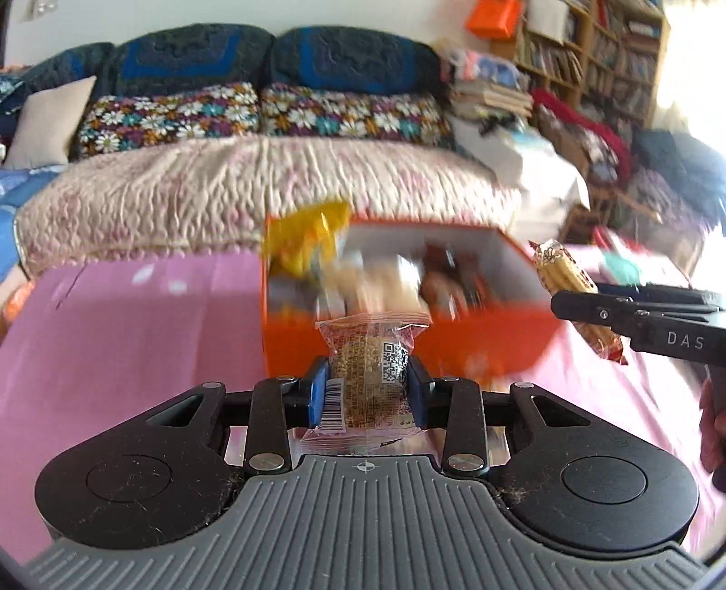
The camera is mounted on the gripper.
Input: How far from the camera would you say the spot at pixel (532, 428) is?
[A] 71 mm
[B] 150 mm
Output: A
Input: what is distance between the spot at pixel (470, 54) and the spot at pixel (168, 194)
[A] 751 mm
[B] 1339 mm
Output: B
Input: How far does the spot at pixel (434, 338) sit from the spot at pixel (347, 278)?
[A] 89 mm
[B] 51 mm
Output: A
